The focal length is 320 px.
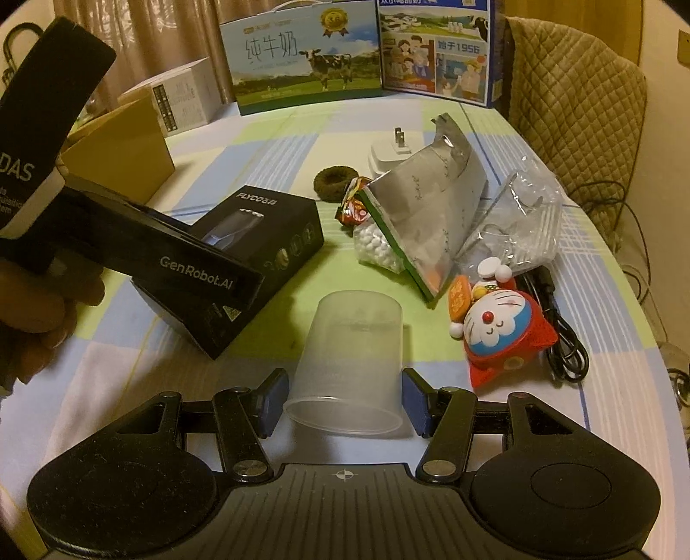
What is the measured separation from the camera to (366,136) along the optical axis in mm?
398

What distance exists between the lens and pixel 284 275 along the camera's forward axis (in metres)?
0.227

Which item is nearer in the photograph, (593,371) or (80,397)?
(593,371)

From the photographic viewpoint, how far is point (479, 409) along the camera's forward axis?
0.283ft

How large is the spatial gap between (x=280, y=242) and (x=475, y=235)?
130mm

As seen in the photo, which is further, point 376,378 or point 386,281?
point 386,281

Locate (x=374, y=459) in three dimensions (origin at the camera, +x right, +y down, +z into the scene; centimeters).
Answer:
(1.5, 8.1, 14.7)

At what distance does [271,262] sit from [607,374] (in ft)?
0.782

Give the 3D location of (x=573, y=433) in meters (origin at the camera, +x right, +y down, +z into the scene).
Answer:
(0.057, 0.033, 0.060)

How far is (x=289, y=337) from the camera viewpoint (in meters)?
0.205

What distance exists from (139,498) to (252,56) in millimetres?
632

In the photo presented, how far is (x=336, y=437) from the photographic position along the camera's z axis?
0.520ft

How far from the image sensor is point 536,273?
0.184 metres

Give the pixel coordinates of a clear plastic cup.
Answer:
(347, 366)

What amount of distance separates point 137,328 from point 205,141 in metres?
0.401

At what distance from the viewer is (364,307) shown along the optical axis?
0.155 m

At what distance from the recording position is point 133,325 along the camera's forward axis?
225mm

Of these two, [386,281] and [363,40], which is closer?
[386,281]
